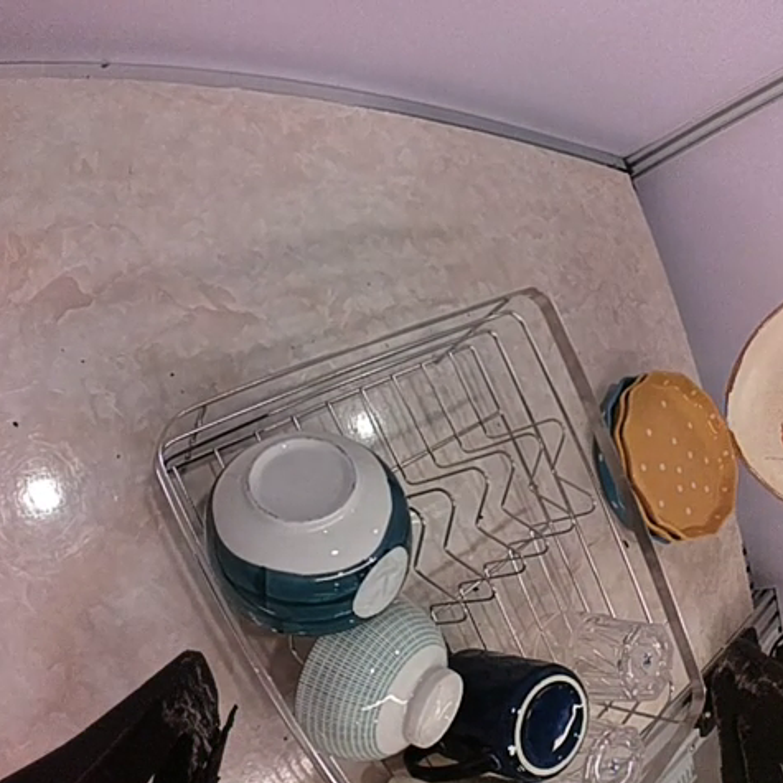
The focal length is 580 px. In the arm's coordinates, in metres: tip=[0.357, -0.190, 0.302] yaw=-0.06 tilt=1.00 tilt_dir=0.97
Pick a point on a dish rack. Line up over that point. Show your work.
Dish rack: at (472, 399)
Going straight down, the gripper lands at: (166, 614)
Offset right in the picture ≈ 0.243 m
Offset up in the picture ≈ 0.188 m
Picture right, in the arm's axes = (cos(yaw), sin(yaw)) = (cos(-0.06), sin(-0.06)) = (0.998, -0.060)
Picture up, in the arm's axes = (-sin(yaw), cos(yaw)) = (0.060, 0.998)
Move = offset right * picture right + offset up * picture up = 0.243 * (0.998, -0.060) + 0.188 * (0.060, 0.998) = (0.254, 0.173) m
Target = tip + move = (0.357, -0.190) + (0.254, 0.173) = (0.611, -0.017) m
Distance to move = sqrt(0.254^2 + 0.173^2) = 0.307 m
Lined up before the move (within 0.02 m)? 0.307 >= 0.02, so no
